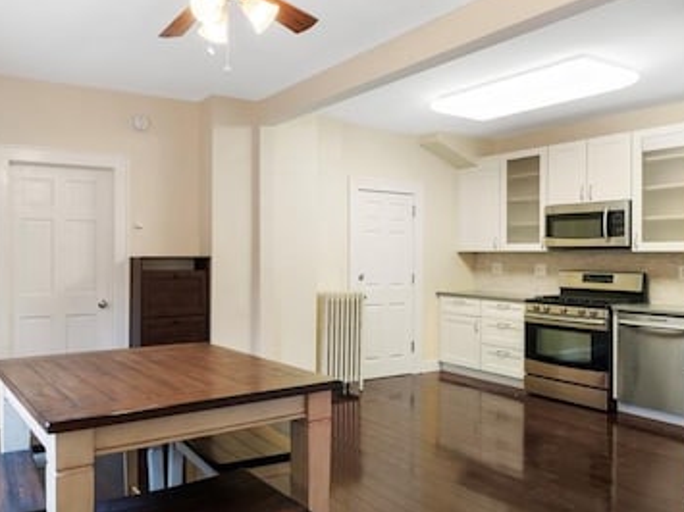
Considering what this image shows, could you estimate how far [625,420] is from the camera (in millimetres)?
4981

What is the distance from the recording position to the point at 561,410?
5152mm

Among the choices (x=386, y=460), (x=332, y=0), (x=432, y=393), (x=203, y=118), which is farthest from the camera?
(x=432, y=393)

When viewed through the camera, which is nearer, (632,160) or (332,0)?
(332,0)

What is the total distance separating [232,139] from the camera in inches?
182

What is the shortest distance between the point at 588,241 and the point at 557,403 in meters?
1.41

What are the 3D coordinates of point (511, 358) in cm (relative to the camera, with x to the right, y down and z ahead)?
(151, 94, 579)

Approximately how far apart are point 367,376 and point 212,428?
170 inches

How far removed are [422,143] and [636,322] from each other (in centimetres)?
254

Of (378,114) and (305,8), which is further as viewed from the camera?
(378,114)

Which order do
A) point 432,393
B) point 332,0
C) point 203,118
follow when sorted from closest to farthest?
point 332,0
point 203,118
point 432,393

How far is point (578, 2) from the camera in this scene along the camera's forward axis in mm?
2555

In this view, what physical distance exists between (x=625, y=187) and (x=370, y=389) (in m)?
2.78

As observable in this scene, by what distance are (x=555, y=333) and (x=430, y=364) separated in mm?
1470

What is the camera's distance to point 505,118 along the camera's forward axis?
219 inches

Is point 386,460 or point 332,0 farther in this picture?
point 386,460

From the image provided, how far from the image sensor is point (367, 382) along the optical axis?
575 cm

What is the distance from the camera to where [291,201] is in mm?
5001

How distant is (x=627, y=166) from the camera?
5.27 meters

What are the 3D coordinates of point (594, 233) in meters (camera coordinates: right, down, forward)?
(2.11, -0.21, 5.42)

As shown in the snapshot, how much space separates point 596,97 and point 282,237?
271 cm

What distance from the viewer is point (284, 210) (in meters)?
4.94

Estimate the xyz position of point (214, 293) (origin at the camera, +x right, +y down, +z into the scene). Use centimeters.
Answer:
(-104, 30, 454)
